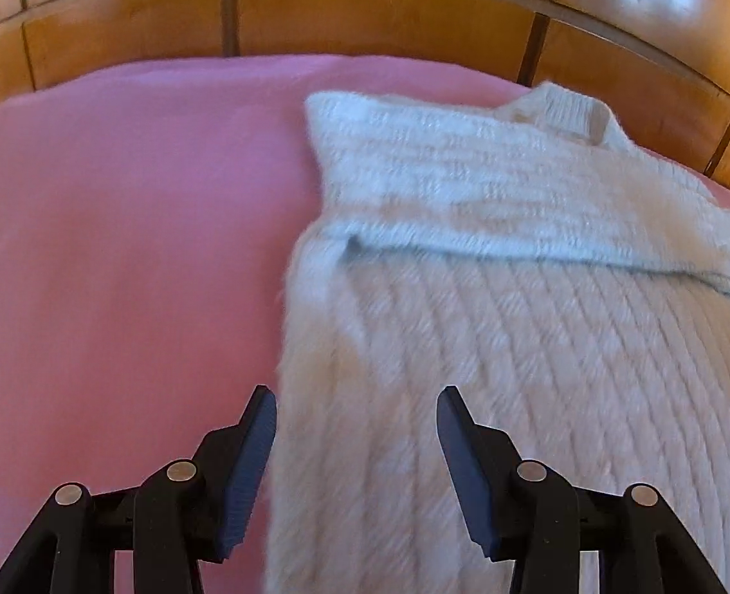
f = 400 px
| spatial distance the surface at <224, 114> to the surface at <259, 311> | 22.4 cm. |
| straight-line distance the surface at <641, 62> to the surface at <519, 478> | 64.7 cm. |
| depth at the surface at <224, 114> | 31.0 cm. |
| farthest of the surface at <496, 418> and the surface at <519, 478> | The surface at <496, 418>. |
